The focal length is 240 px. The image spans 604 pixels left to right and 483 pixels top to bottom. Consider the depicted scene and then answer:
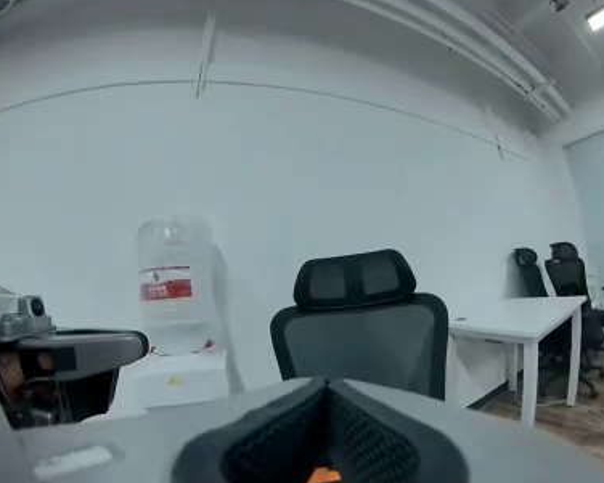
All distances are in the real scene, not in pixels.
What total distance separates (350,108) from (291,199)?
74.8cm

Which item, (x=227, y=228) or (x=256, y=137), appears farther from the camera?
(x=256, y=137)

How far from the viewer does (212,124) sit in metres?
1.115

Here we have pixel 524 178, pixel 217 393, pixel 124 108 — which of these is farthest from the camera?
pixel 524 178

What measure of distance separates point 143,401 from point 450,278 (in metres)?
1.679

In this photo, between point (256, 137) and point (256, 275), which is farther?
point (256, 137)

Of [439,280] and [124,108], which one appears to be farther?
[439,280]

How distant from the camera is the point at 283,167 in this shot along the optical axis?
1.181 metres

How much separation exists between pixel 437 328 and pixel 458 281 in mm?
1024

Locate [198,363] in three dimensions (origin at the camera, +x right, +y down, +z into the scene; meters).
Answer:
(-0.338, 0.385, 0.697)

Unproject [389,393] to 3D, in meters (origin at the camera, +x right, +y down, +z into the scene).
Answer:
(0.034, 0.060, 0.081)

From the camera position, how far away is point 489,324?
3.269 feet

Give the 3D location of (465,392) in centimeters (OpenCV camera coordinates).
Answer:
(112.9, 105.0, 129.3)

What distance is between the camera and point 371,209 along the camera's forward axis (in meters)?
1.294

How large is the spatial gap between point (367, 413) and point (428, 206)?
1.600 metres

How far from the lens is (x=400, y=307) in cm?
66.8

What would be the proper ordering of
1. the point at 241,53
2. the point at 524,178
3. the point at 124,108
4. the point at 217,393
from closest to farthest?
the point at 217,393
the point at 124,108
the point at 241,53
the point at 524,178

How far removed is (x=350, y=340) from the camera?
667 mm

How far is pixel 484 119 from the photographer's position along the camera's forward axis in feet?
6.291

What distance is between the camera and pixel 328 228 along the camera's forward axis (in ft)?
3.917

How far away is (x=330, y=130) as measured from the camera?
1.310m

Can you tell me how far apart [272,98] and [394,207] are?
919mm

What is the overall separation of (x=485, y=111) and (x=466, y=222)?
4.855ft
